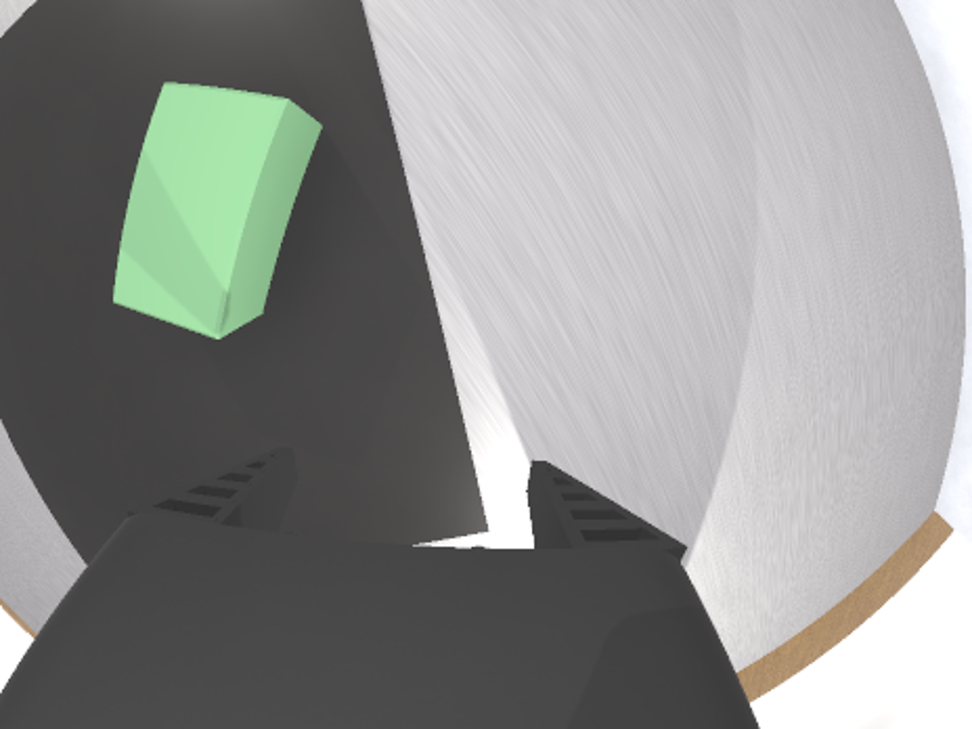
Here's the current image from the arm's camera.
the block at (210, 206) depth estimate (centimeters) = 11.2
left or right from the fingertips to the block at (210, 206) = left
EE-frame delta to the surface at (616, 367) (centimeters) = right: 9.3, up: 0.8 and forward: 7.6
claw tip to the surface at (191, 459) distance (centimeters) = 15.6
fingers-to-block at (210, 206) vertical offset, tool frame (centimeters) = up: 8.5
